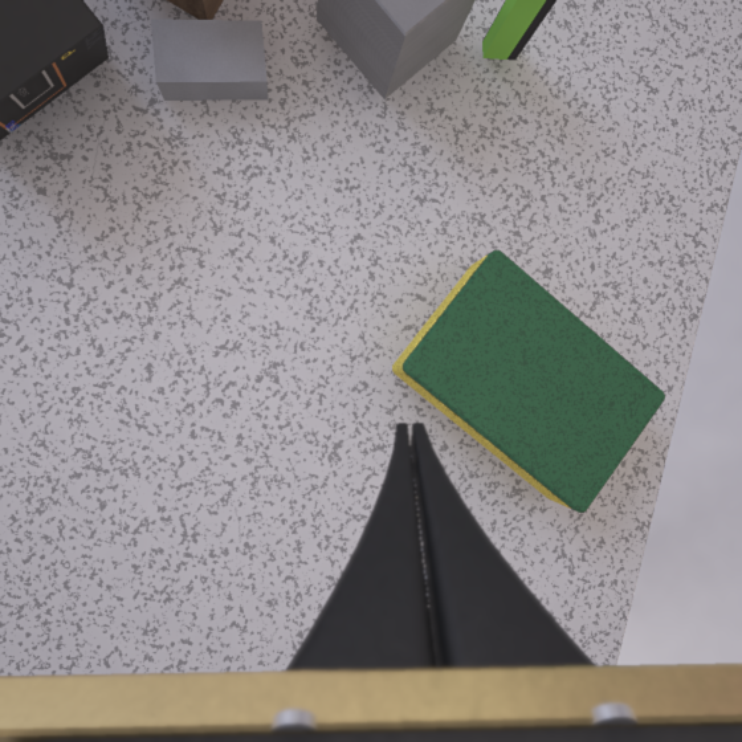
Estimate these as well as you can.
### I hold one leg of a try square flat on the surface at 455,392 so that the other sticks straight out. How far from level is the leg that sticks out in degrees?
90

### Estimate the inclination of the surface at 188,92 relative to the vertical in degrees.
0

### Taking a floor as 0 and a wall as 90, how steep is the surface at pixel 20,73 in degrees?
23

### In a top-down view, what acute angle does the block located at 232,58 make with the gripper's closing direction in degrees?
5

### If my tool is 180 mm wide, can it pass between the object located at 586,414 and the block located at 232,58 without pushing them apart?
No

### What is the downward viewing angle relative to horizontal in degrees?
81

